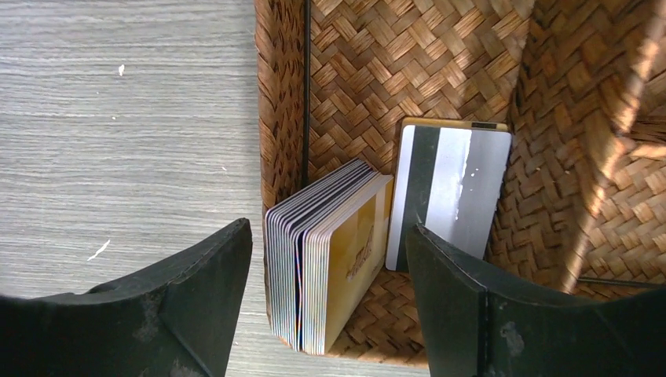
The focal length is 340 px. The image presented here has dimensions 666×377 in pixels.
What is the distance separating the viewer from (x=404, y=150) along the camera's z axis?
17.6 centimetres

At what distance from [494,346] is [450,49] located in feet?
0.466

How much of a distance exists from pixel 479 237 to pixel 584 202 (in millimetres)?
74

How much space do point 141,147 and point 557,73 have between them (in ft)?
0.700

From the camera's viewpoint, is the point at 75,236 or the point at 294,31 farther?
the point at 75,236

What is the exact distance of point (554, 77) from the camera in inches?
5.32

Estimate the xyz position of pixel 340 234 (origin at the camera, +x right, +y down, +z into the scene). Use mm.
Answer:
(2, 16, 124)

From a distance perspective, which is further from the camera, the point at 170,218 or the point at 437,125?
the point at 170,218

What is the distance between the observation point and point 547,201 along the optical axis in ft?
0.434

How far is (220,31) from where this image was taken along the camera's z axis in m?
0.173

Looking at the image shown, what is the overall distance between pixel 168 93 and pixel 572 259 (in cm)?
20.3

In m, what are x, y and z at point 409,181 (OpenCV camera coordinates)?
(0.039, -0.004, 0.179)

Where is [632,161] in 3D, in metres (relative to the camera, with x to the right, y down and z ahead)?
(0.157, -0.015, 0.177)

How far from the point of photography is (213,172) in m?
0.201

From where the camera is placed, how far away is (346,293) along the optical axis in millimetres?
142

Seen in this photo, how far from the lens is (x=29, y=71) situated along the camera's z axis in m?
0.188

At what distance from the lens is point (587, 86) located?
11.5 centimetres

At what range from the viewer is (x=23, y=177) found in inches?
8.38

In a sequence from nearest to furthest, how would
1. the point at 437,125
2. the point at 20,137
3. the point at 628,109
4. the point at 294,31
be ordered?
1. the point at 628,109
2. the point at 294,31
3. the point at 437,125
4. the point at 20,137

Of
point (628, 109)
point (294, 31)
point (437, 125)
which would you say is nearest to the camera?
point (628, 109)

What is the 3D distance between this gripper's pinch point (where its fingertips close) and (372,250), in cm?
3.2

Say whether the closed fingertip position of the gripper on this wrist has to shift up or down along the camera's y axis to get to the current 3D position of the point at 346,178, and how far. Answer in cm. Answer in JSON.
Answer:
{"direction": "up", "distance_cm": 2.2}

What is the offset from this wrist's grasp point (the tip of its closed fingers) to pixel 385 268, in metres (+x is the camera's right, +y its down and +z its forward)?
(0.032, 0.028, 0.046)

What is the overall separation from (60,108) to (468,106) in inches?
8.99

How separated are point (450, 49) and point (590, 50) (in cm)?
6.2

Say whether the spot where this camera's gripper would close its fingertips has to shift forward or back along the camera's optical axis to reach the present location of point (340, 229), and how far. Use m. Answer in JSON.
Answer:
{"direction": "back", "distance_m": 0.025}

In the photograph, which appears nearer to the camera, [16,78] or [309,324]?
[309,324]
